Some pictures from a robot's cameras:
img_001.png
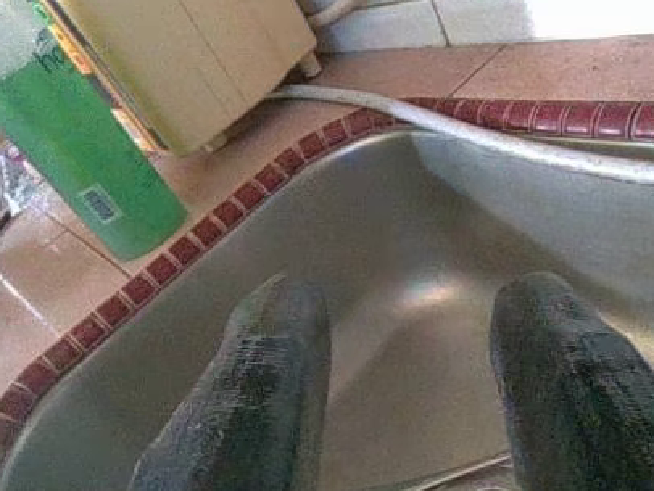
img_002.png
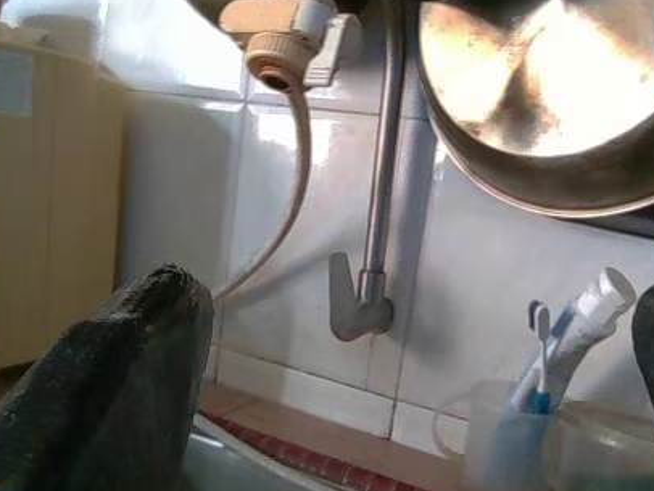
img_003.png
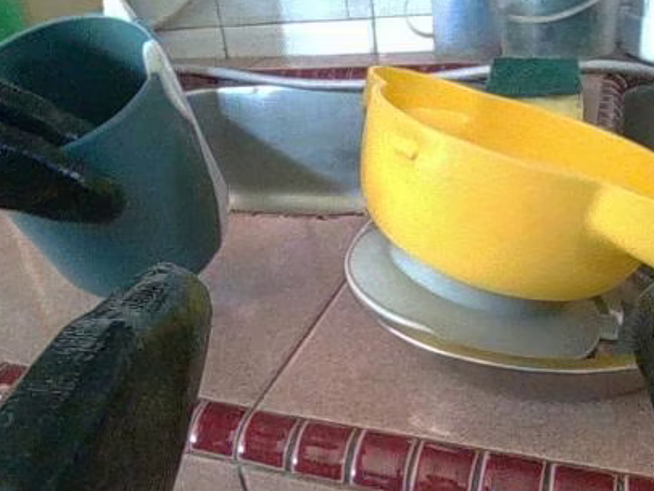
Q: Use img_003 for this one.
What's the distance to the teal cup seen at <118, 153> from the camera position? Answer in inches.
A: 8.5 inches
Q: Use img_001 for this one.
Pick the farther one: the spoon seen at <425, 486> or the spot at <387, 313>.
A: the spot at <387, 313>
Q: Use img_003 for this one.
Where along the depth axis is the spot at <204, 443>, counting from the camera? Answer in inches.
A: 9.0 inches
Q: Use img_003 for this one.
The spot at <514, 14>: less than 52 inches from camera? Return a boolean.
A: true
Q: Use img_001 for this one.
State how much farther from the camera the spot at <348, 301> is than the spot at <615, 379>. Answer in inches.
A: 16.9 inches
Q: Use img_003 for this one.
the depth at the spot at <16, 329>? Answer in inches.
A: 12.1 inches
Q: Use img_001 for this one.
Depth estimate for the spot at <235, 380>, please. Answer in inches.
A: 2.7 inches
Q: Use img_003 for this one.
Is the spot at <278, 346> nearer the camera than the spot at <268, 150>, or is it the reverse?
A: the spot at <278, 346>
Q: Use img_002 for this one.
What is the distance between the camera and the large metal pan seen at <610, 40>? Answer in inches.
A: 15.0 inches
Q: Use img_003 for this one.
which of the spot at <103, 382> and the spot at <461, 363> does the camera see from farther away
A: the spot at <461, 363>
